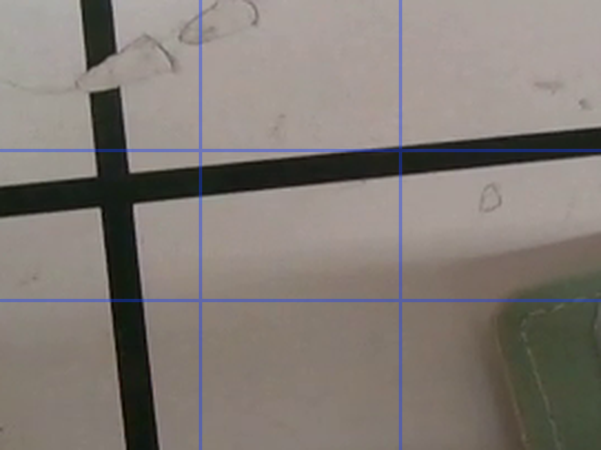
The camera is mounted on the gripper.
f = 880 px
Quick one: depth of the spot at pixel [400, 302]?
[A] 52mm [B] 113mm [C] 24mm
B
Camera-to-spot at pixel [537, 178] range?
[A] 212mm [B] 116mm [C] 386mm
B
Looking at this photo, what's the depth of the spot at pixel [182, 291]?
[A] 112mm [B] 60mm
A
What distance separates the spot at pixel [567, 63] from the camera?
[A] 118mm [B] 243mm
A
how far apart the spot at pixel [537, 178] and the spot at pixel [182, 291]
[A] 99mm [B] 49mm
B
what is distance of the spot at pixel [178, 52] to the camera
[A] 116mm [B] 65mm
A
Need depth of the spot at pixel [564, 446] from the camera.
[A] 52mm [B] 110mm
B
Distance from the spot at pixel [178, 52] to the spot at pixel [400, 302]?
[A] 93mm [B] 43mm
B
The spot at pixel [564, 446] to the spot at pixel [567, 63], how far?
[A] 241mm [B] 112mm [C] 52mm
C
